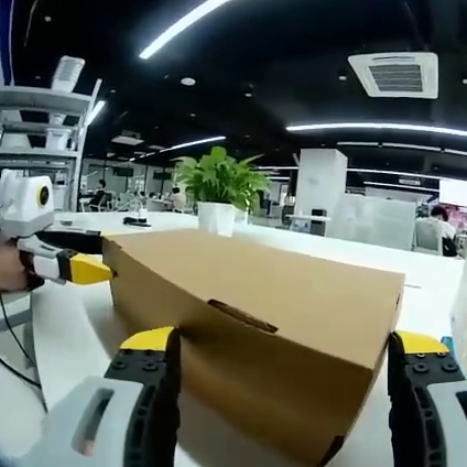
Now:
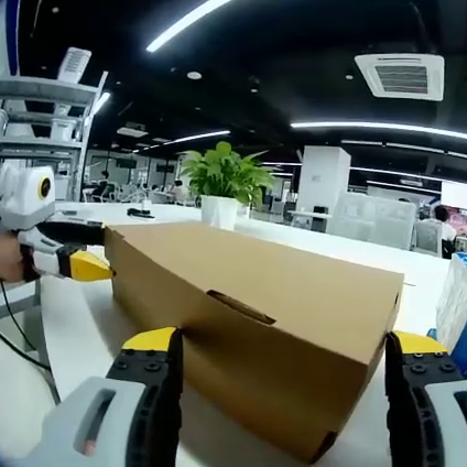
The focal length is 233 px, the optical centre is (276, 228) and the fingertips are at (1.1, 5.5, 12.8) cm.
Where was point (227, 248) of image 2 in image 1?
[225, 254]
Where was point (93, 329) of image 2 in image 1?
[91, 335]
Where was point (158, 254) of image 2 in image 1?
[155, 264]
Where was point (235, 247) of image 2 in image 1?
[233, 253]
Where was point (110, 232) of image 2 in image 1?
[107, 242]
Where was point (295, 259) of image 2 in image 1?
[295, 263]
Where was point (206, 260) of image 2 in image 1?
[205, 267]
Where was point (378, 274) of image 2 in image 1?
[379, 276]
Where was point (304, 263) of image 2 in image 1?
[304, 268]
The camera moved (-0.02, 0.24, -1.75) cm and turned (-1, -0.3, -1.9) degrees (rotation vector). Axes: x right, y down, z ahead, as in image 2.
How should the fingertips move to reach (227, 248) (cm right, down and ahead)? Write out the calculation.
Same point in image 1: (225, 254)
Lens distortion: small
Corrected for the turn = (225, 254) rotated by (1, 0.3, 1.9) degrees = (226, 248)
Parallax in x = 226 - 227 = -1 px, too small to triangulate
Estimated depth ≈ 19.8 cm
Right of the camera = (x - centre x) × depth / focal length = (227 - 276) × 19.8 / 233 = -4.2 cm
Down from the camera = (y - centre y) × depth / focal length = (248 - 228) × 19.8 / 233 = 1.7 cm
From the fingertips = (right, down, depth) - fingertips = (-4.2, 1.7, 19.8) - (1.1, 5.5, 12.8) = (-5.3, -3.8, 7.0) cm
Between the fingers? no
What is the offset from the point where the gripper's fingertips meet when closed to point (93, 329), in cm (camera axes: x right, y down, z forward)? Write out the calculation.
Same point in image 1: (91, 335)
Lens distortion: too large to triangulate
Estimated depth ≈ 16.0 cm
Right of the camera ≈ -18.4 cm
Down from the camera ≈ 10.1 cm
From the fingertips = (right, down, depth) - fingertips = (-18.4, 10.1, 16.0) - (1.1, 5.5, 12.8) = (-19.5, 4.6, 3.2) cm
Between the fingers? no
